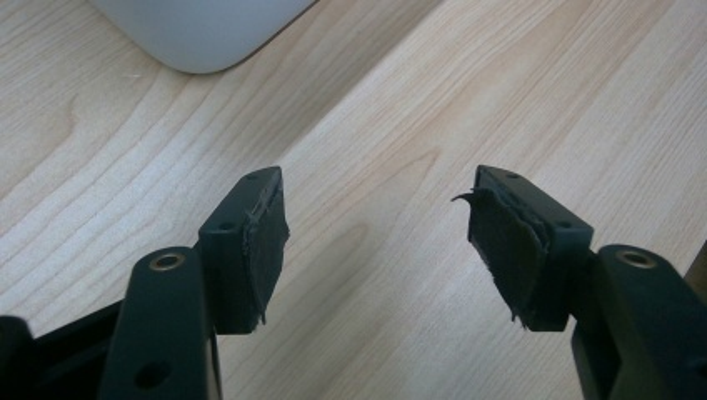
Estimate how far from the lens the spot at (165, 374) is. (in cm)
5.1 cm

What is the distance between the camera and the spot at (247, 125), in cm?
16.3 cm

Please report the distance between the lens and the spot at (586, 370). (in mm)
67 mm

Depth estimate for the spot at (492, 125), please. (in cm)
17.6 cm

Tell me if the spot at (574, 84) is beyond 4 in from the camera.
yes

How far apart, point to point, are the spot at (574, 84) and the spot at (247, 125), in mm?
166 mm

